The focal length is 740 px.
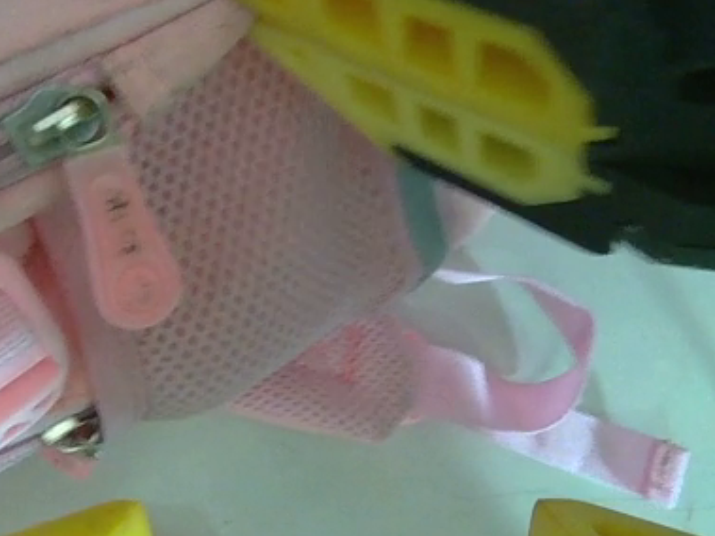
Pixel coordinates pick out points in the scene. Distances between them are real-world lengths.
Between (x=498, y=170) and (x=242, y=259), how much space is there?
56 mm

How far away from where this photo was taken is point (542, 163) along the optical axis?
0.319 ft

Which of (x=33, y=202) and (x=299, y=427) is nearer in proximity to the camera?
(x=33, y=202)

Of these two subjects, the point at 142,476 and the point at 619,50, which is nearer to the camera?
the point at 619,50

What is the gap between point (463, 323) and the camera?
0.950ft

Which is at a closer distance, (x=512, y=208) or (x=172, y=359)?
(x=512, y=208)

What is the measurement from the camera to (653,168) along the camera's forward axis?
8.9 centimetres

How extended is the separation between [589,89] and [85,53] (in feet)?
0.246

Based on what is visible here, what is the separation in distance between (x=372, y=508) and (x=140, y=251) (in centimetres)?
16.9

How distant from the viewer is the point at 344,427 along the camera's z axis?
257 mm

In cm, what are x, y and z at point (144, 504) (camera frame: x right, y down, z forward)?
(-6.5, 7.3, 22.5)

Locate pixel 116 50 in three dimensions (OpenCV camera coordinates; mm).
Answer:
(-38, -34, 113)

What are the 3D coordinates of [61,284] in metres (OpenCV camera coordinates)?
(-0.053, 0.003, 0.130)

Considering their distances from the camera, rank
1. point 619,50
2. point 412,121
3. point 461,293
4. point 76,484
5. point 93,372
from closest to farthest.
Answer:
1. point 619,50
2. point 412,121
3. point 93,372
4. point 76,484
5. point 461,293

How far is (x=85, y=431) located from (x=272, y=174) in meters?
0.066

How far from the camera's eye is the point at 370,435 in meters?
0.261

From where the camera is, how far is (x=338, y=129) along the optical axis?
144mm

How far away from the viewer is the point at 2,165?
4.41 inches

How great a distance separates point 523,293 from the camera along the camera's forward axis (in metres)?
0.306

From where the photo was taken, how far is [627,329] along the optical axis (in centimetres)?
32.6

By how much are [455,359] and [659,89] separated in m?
0.211

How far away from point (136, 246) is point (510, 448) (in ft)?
0.680

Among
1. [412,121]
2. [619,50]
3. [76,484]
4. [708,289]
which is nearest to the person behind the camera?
[619,50]
